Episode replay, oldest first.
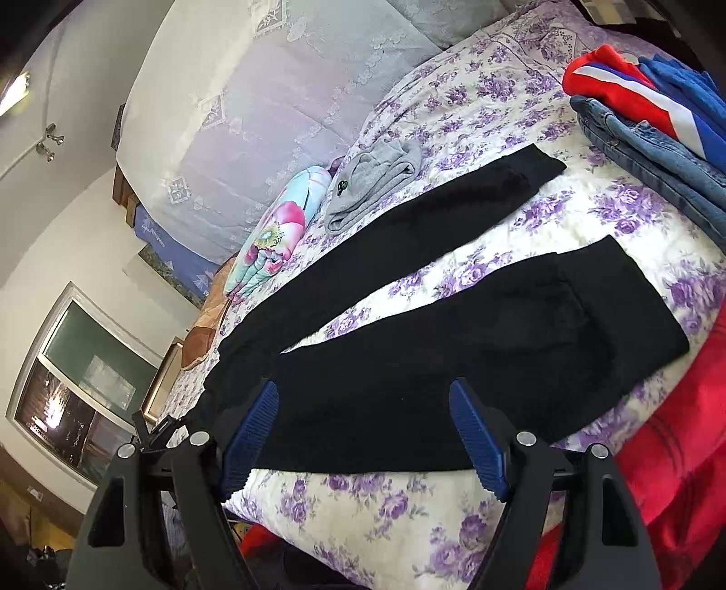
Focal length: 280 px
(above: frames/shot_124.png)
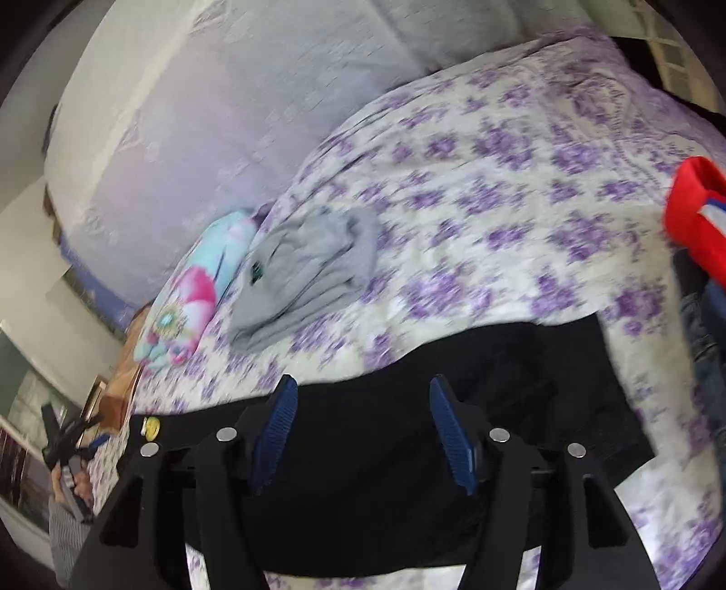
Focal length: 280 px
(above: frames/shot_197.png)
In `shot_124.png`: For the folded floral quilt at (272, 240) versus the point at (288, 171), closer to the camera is the folded floral quilt at (272, 240).
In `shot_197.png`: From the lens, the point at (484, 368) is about 0.176 metres away.
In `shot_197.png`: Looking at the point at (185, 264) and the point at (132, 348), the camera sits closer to the point at (185, 264).
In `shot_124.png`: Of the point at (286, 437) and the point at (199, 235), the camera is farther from the point at (199, 235).
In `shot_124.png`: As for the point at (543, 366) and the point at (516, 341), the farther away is the point at (516, 341).
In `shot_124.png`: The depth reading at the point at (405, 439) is 0.168 metres.
